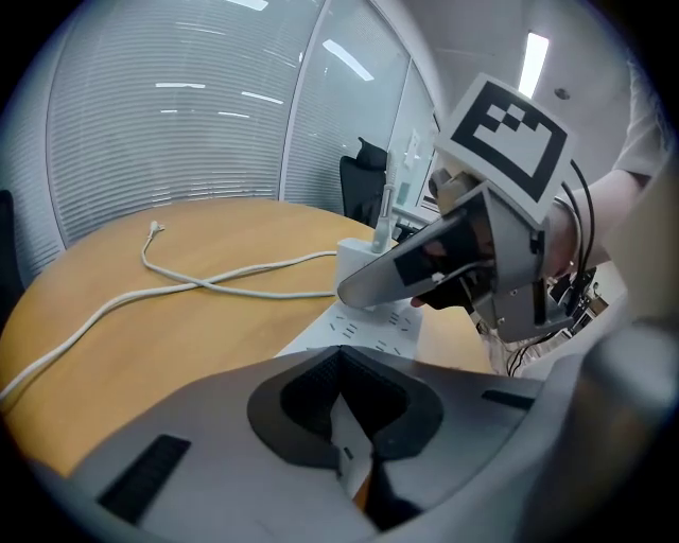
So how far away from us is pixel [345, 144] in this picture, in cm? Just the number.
94.2
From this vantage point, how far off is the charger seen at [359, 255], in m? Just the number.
0.135
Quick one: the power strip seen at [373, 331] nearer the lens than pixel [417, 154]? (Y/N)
Y
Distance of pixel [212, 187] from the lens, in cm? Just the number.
54.4
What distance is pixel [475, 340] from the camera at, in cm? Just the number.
18.0
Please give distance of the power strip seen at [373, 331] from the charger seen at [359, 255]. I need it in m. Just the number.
0.070
